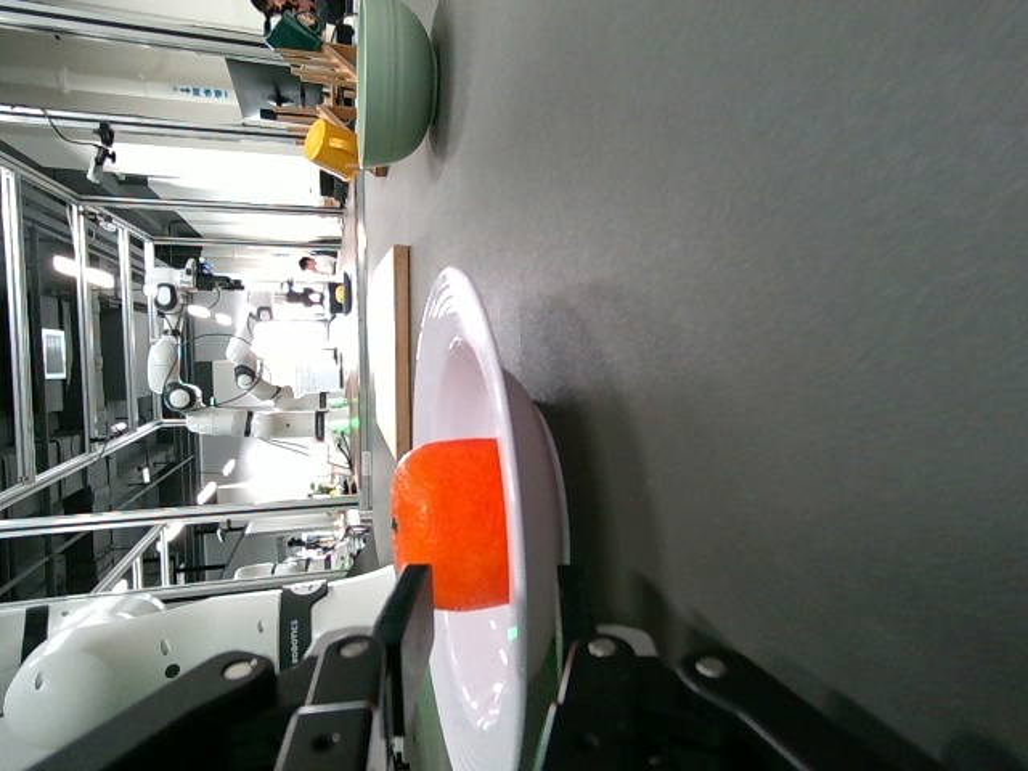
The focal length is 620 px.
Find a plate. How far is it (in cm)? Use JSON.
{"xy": [487, 651], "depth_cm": 27.5}
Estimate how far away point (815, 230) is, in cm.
11.2
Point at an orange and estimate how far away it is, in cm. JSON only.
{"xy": [447, 482], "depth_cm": 20.0}
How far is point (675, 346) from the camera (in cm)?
15.8
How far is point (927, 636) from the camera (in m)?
0.092
